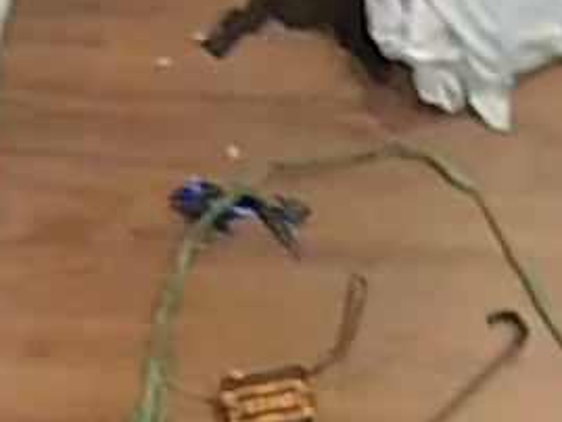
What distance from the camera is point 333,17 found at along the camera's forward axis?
1.480m

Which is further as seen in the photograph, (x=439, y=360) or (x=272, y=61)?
(x=272, y=61)

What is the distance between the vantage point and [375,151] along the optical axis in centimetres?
144.0

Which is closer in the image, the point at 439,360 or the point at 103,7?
the point at 439,360

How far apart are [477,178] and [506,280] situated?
0.123 metres

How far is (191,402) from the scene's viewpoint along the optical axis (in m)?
1.335

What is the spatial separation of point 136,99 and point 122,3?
0.117 metres

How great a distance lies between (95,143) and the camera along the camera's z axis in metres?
1.456

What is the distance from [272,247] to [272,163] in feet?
0.298

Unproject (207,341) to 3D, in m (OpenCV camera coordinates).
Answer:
(-0.074, 0.133, 1.361)

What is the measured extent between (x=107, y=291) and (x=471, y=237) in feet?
1.266

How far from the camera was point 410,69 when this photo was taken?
1429 mm

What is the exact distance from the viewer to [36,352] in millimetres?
1388

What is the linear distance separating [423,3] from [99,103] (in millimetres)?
382

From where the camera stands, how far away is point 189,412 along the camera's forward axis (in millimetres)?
1331

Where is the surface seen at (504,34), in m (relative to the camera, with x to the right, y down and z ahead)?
(0.230, -0.182, 1.381)

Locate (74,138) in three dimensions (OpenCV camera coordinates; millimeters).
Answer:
(-223, -77, 1457)

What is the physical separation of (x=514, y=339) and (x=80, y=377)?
448 millimetres

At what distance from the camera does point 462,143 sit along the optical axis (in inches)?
56.53

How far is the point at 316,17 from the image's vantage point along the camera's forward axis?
1.496 meters
